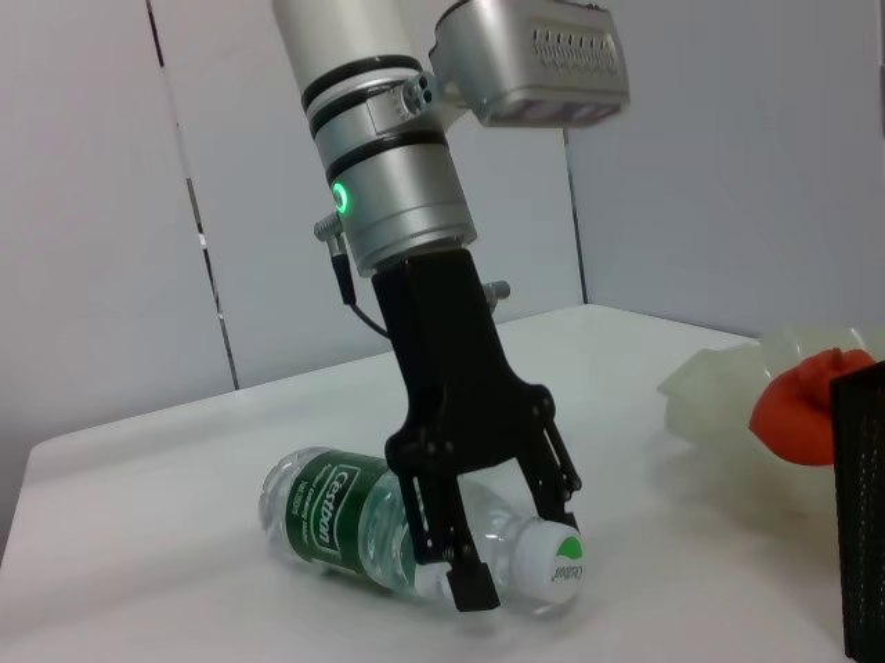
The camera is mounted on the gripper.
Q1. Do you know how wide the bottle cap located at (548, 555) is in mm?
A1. roughly 30 mm

